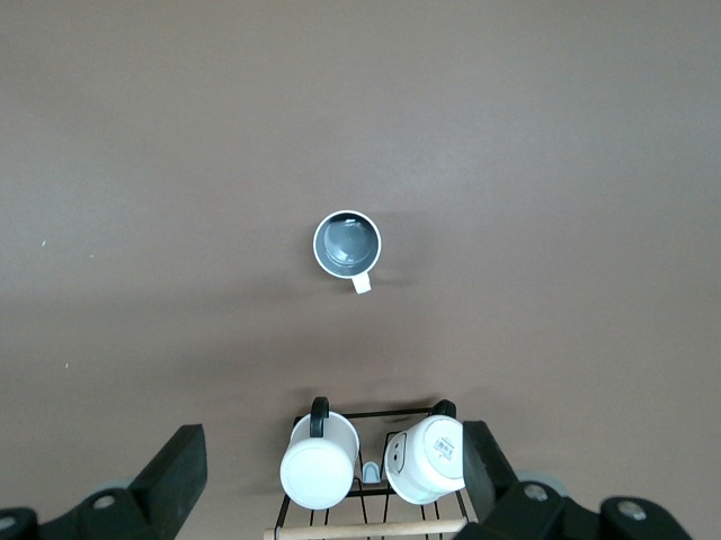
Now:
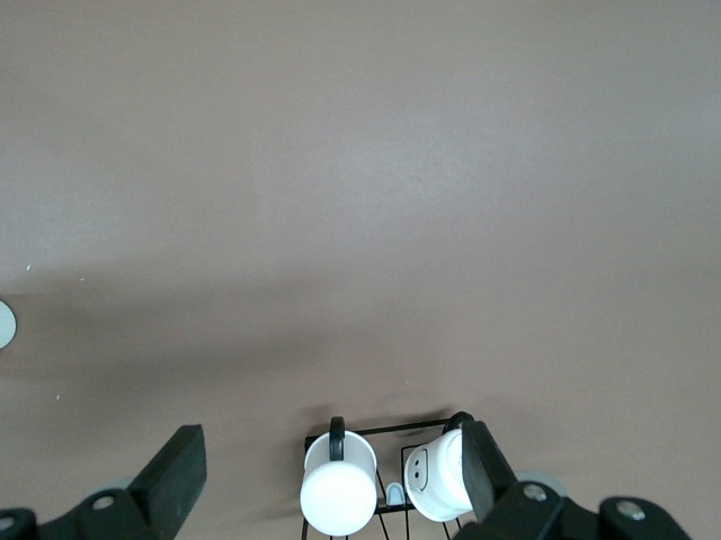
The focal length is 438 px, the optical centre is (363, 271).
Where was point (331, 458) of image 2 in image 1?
[311, 435]
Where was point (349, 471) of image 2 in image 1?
[327, 448]
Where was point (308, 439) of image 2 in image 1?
[296, 419]
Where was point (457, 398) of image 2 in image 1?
[444, 388]
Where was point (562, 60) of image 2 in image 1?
[560, 56]
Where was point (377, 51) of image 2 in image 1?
[376, 44]
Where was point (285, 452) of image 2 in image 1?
[274, 431]
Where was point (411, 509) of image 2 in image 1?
[392, 493]
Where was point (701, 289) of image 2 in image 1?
[697, 291]
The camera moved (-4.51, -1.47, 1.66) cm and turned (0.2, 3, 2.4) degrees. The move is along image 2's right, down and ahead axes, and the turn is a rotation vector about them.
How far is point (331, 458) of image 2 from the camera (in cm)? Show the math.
Match in image 1: (311, 435)
Lens distortion: small
Corrected for the turn = (311, 435) rotated by (-0.2, -3, -2.4) degrees = (295, 440)
Parallax in x = 295 - 331 = -36 px
Pixels from centre = 295 - 363 = -68 px
Depth = (focal length · move right - pixels from centre · move ahead) / parallax = (438 · (-4.51) - (-68) · 1.66) / (-36) = (-1975.38 - (-112.88)) / (-36) = -1862.5 / (-36) = 51.7 cm
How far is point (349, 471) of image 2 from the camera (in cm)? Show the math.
Match in image 1: (327, 448)
Lens distortion: small
Corrected for the turn = (327, 448) rotated by (-0.2, -3, -2.4) degrees = (311, 453)
Parallax in x = 311 - 349 = -38 px
Pixels from centre = 311 - 363 = -52 px
Depth = (focal length · move right - pixels from centre · move ahead) / parallax = (438 · (-4.51) - (-52) · 1.66) / (-38) = (-1975.38 - (-86.32)) / (-38) = -1889.06 / (-38) = 49.7 cm
